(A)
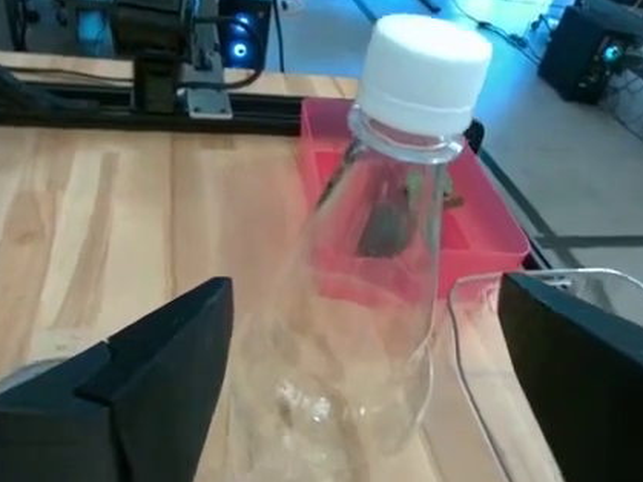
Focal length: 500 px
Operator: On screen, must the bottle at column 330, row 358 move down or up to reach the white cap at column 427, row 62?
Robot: Up
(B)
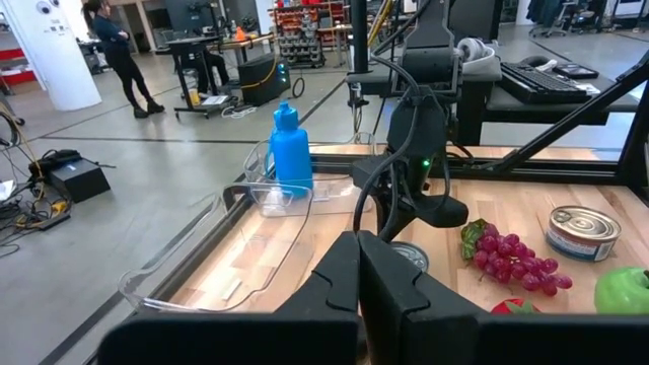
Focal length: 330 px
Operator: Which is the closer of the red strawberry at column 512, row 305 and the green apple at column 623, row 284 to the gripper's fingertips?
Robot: The red strawberry
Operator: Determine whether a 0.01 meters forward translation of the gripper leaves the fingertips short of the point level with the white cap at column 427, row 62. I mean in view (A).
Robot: Yes
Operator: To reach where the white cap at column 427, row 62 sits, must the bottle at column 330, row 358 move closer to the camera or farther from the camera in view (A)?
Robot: Closer
